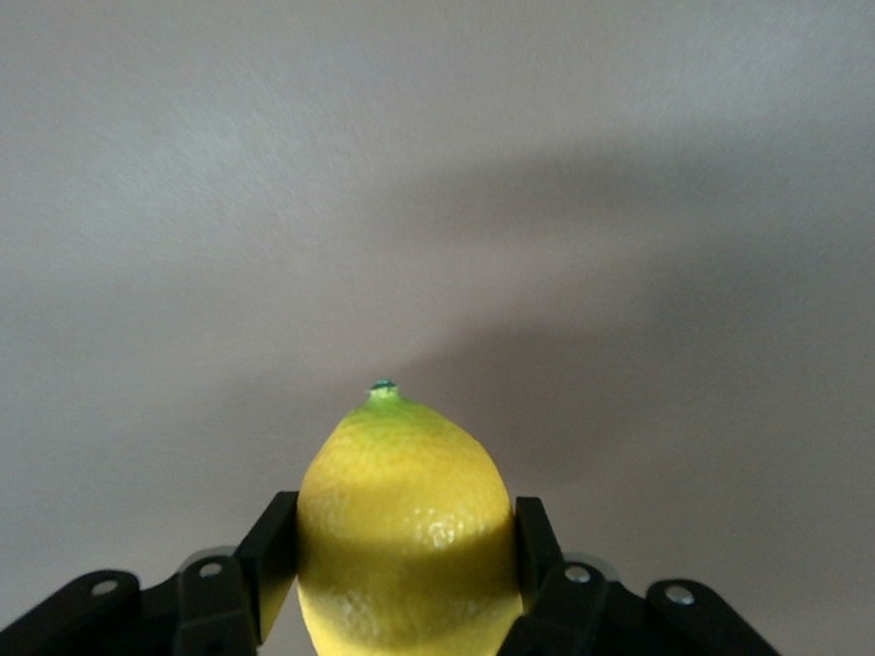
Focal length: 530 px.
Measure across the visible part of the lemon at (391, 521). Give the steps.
Actual span ≈ 5.6 cm
Edge pixels: (297, 521), (513, 521)
Apparent span = 513 - 297 = 216 px
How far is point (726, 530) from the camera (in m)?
0.279
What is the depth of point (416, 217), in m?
0.229
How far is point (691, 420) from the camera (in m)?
0.260
